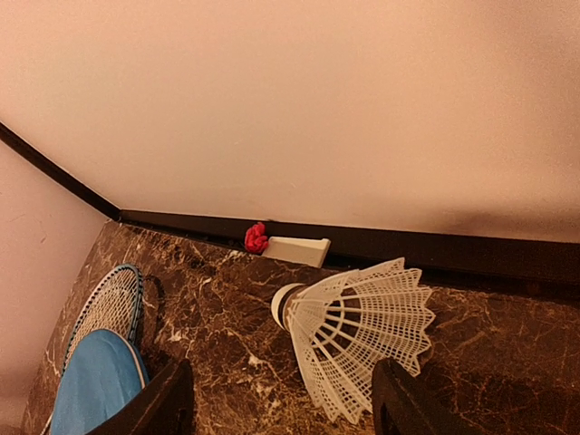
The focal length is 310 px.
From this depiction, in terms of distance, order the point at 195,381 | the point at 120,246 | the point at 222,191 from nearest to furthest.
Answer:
the point at 195,381 → the point at 222,191 → the point at 120,246

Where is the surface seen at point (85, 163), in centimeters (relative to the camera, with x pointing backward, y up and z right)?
(-41.7, 8.6, -30.8)

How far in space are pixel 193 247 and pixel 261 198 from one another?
0.103 meters

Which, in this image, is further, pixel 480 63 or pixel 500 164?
pixel 500 164

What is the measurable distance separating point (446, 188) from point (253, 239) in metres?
0.163

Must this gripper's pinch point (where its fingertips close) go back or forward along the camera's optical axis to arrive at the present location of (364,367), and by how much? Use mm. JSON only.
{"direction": "forward", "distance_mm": 33}

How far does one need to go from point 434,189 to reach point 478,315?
0.196 ft

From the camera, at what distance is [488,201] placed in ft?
0.385

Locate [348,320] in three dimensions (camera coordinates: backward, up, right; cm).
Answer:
(-14.5, -5.0, 3.3)

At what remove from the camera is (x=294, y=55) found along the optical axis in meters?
0.100

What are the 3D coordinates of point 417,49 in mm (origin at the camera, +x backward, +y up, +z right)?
(-76, 50, 40)

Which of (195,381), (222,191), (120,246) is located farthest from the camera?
(120,246)

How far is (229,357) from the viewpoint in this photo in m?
0.187

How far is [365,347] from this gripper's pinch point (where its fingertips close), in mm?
56

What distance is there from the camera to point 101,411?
0.622ft

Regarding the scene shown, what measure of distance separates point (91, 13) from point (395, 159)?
0.164m

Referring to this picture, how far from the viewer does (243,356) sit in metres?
0.180

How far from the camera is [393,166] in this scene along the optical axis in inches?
5.14

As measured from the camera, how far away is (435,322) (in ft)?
0.395

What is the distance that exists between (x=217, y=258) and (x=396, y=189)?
0.163m

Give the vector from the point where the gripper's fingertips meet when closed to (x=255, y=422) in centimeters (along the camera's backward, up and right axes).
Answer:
(-5.3, -6.2, -1.5)

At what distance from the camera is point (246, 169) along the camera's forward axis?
0.199m

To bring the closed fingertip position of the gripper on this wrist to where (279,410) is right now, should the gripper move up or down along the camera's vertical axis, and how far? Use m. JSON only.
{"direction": "down", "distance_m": 0.050}

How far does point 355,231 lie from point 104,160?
0.321 metres

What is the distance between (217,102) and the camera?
5.77 inches

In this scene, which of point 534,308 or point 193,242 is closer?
point 534,308

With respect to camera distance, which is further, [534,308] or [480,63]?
[534,308]
